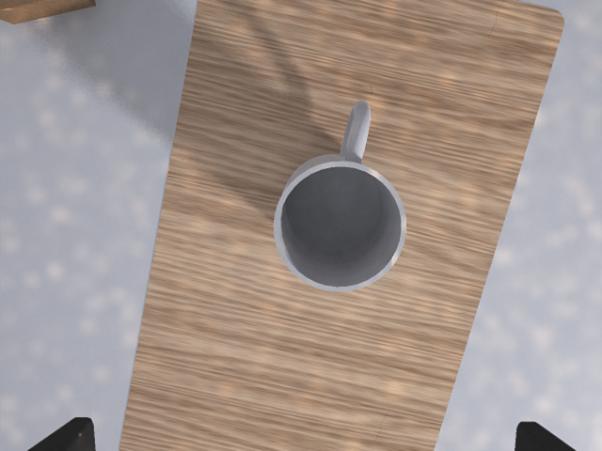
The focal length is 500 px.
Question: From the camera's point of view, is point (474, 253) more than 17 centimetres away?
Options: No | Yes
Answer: Yes

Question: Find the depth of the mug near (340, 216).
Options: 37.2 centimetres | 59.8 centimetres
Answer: 37.2 centimetres

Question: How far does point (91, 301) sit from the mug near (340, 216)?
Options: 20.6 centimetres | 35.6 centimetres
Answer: 20.6 centimetres

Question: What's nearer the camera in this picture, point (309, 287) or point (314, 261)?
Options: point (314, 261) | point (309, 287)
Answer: point (314, 261)

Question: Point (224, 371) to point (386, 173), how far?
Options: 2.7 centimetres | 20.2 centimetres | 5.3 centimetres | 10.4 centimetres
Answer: 20.2 centimetres

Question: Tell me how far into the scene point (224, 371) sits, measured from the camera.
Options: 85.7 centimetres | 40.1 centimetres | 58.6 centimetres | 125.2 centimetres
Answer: 40.1 centimetres

